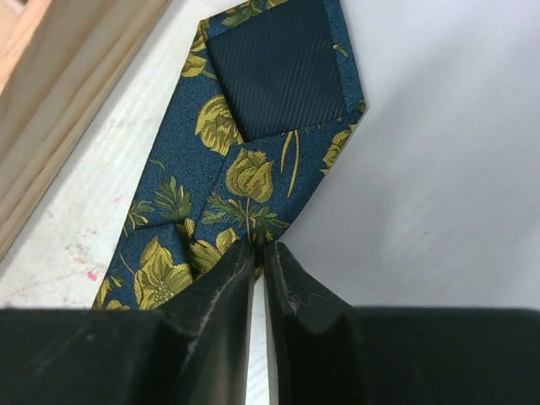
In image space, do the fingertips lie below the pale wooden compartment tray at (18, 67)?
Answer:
yes
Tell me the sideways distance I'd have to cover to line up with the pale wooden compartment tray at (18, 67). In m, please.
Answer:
left 0.072
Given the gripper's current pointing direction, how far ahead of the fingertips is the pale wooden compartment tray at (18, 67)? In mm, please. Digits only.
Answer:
20
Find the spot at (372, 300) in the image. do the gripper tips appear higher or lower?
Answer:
higher
